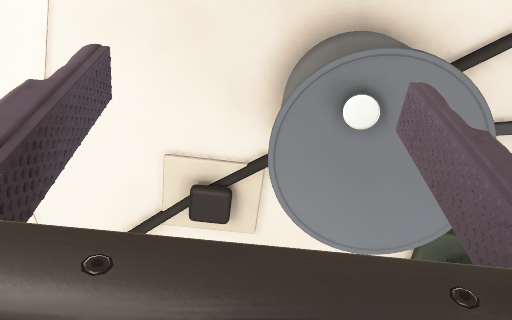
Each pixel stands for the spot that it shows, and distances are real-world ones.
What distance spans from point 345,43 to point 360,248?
0.680ft

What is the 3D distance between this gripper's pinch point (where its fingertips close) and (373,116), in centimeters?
21.5

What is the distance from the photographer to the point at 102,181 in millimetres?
665

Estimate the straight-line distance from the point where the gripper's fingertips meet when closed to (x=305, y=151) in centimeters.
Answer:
23.0

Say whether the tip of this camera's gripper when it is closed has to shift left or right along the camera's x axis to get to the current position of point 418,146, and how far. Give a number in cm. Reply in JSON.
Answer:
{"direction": "right", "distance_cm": 6.3}

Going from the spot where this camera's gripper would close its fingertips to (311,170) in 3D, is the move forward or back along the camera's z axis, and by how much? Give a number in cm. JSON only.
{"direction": "forward", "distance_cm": 23.1}

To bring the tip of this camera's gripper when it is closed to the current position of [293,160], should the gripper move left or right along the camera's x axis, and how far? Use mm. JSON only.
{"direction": "right", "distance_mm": 33}

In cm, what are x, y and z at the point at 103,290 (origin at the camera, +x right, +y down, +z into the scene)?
(-2.2, 1.9, 6.8)

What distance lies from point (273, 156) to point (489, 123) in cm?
19.0

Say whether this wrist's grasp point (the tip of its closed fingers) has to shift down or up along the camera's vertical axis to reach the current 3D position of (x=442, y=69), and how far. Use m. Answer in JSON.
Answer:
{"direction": "up", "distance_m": 0.045}

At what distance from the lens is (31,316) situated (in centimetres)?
6.3

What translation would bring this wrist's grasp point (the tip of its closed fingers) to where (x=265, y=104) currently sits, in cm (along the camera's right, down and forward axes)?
(1.1, -4.1, 39.9)

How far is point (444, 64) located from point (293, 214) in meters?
0.191

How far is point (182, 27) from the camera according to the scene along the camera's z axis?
55.7 centimetres

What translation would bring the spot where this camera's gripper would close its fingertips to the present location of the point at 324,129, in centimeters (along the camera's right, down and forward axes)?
(6.0, 0.3, 21.5)

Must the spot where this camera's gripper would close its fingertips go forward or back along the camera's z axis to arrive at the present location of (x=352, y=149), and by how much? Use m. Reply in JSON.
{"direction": "forward", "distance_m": 0.220}

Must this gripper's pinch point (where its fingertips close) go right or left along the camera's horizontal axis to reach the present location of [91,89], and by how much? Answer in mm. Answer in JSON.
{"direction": "left", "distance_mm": 63}

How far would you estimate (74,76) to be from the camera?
0.163 m

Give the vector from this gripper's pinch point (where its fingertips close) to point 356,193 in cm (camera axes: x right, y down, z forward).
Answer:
(9.4, 6.3, 23.7)

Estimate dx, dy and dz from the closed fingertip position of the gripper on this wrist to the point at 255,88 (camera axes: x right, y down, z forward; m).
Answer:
(-0.002, -0.060, 0.388)
